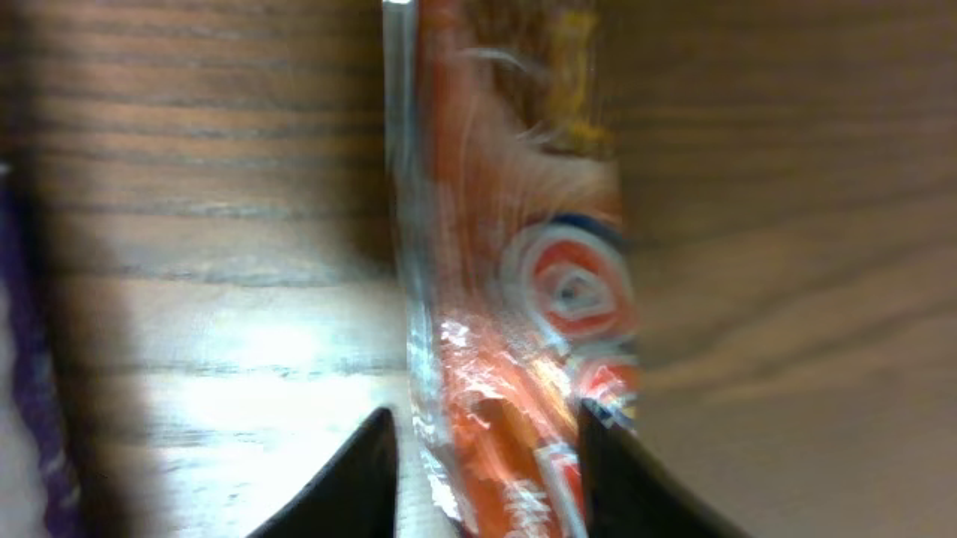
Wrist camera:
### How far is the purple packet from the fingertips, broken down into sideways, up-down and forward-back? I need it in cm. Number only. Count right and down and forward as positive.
-9, +1, +0

